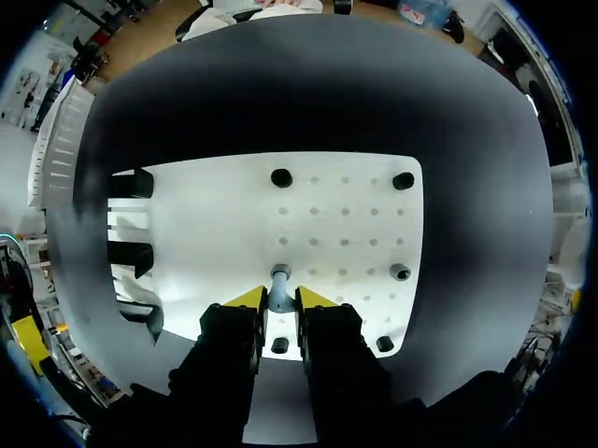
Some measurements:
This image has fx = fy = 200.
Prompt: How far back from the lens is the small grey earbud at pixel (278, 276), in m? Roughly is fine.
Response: 0.11

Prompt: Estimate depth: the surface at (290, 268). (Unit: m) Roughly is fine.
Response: 0.13

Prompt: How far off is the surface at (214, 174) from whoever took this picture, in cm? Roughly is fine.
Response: 14

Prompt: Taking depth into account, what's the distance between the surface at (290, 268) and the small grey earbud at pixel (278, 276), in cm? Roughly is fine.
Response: 2

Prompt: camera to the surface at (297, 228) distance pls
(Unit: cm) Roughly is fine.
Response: 13

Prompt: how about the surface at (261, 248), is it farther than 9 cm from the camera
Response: Yes

